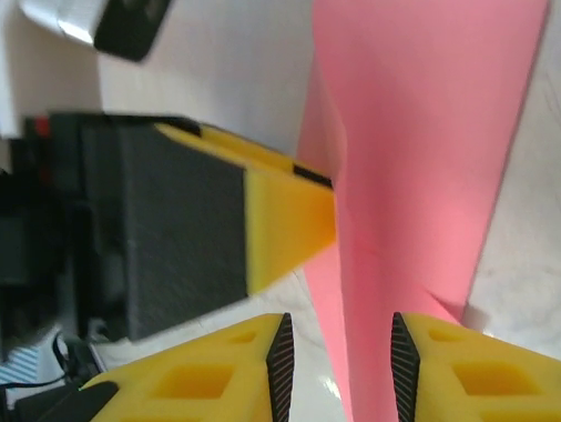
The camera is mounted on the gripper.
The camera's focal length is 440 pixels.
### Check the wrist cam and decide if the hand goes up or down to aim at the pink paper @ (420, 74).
Up

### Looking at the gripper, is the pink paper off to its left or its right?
Right

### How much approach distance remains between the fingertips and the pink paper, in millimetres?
Around 78 mm

